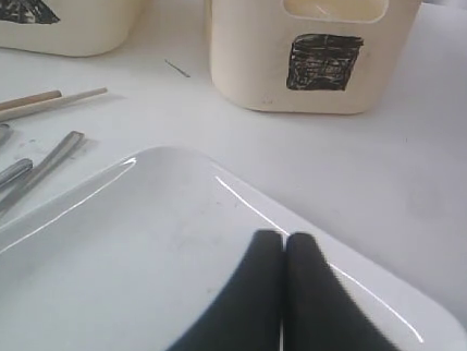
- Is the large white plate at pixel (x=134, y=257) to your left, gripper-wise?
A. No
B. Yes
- B
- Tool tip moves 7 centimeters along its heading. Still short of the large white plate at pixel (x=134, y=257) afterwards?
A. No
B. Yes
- B
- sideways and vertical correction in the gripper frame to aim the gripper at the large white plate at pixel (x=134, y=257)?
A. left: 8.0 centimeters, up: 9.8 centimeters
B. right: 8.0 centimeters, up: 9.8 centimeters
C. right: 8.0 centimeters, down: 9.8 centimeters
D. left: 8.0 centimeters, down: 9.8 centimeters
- D
